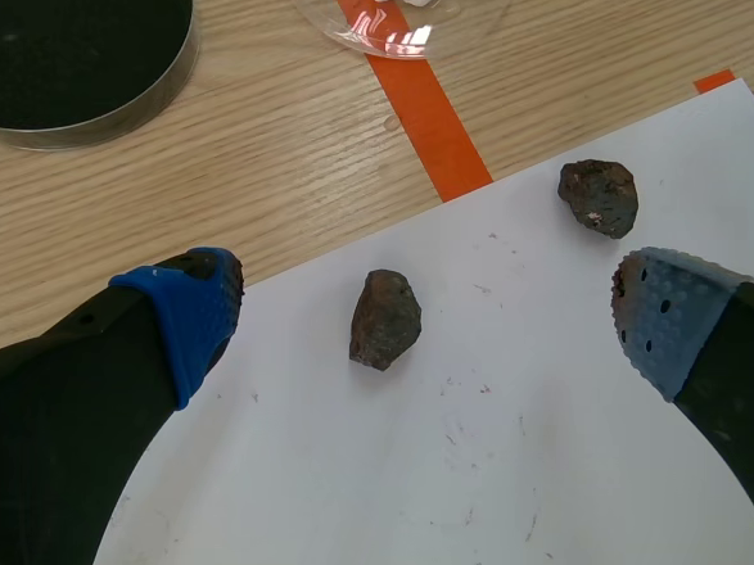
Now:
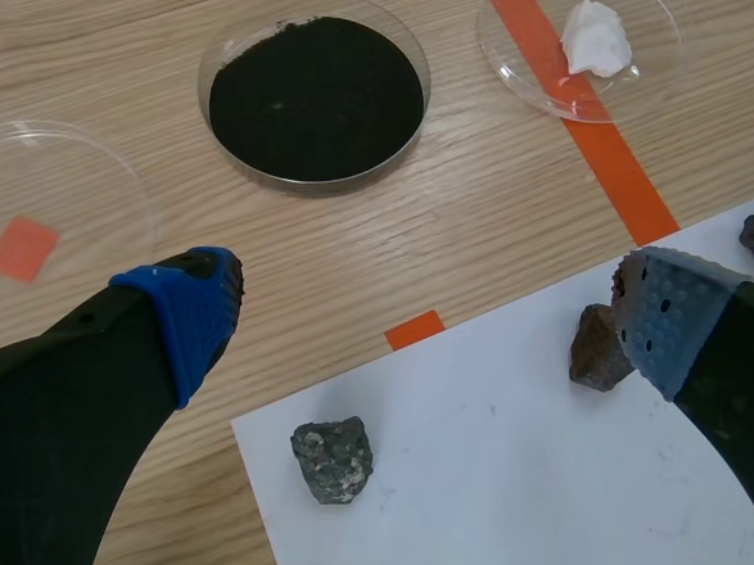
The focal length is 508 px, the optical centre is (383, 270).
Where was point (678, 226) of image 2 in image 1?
[492, 178]
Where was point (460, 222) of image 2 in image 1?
[233, 178]
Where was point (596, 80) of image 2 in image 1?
[409, 9]
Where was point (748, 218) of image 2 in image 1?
[563, 168]
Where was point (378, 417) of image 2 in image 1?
hidden
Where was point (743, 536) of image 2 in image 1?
[532, 517]
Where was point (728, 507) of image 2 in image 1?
[520, 488]
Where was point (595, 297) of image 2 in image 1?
[383, 262]
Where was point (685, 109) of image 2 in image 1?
[510, 45]
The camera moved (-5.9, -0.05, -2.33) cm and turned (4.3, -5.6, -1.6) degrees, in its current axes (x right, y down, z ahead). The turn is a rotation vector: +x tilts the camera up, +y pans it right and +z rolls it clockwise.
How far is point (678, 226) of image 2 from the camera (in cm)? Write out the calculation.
In image 1: (492, 178)
Lens distortion: small
Corrected for the turn = (492, 178) rotated by (-4.3, 5.6, 1.6) degrees = (546, 219)
Shift in x = 546 - 678 = -132 px
Pixels from centre = 546 - 383 = 163 px
Depth = (focal length × move right - pixels from centre × move ahead) / shift = (508 × (-5.9) - 163 × (-2.33)) / (-132) = (-2997.2 - (-379.79)) / (-132) = -2617.41 / (-132) = 19.8 cm
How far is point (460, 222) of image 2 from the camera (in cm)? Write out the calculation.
In image 1: (233, 178)
Lens distortion: small
Corrected for the turn = (233, 178) rotated by (-4.3, 5.6, 1.6) degrees = (289, 215)
Shift in x = 289 - 460 = -171 px
Pixels from centre = 289 - 383 = -94 px
Depth = (focal length × move right - pixels from centre × move ahead) / shift = (508 × (-5.9) - (-94) × (-2.33)) / (-171) = (-2997.2 - 219.02) / (-171) = -3216.22 / (-171) = 18.8 cm
